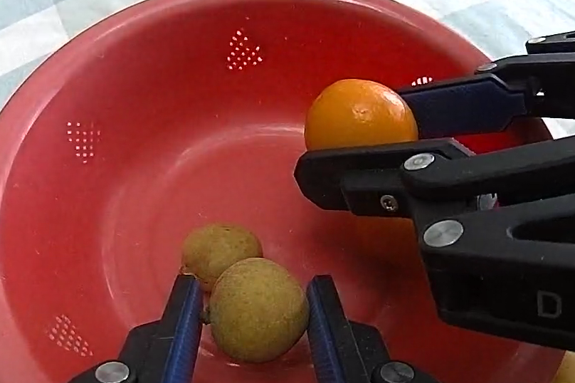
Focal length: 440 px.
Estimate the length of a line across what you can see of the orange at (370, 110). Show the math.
Physical size ≈ 3.3 cm
Endpoints: (307, 116), (408, 108)
Size in the image = sqrt((408 - 307)^2 + (116 - 108)^2) = 101 px
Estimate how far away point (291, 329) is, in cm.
11.0
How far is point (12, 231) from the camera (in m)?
0.124
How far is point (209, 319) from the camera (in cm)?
12.0
